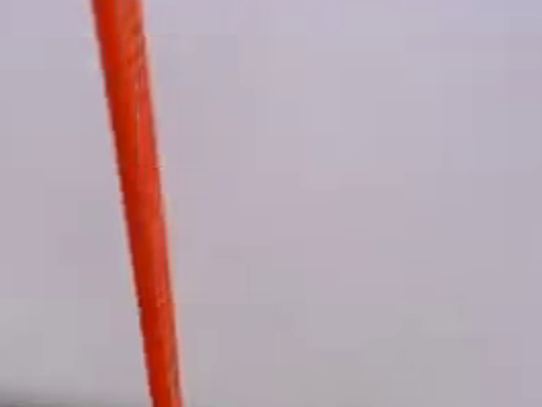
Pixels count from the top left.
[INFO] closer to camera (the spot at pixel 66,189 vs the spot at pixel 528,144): The spot at pixel 66,189.
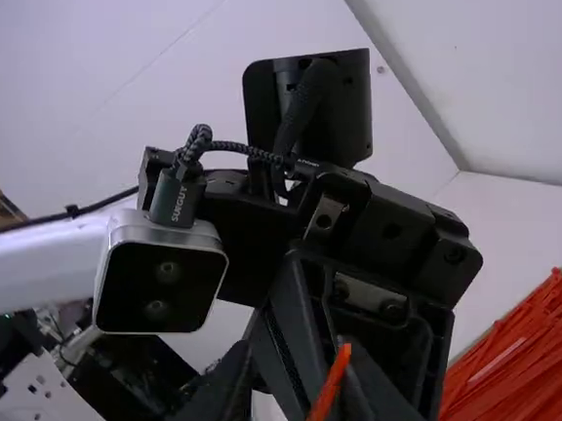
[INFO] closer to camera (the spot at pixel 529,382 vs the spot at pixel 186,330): The spot at pixel 186,330.
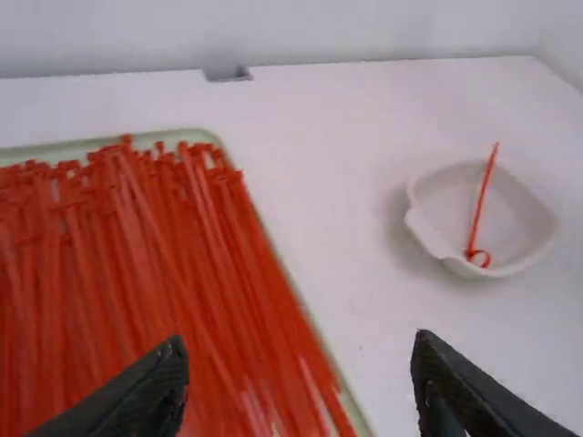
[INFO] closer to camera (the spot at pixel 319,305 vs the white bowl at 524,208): The spot at pixel 319,305.
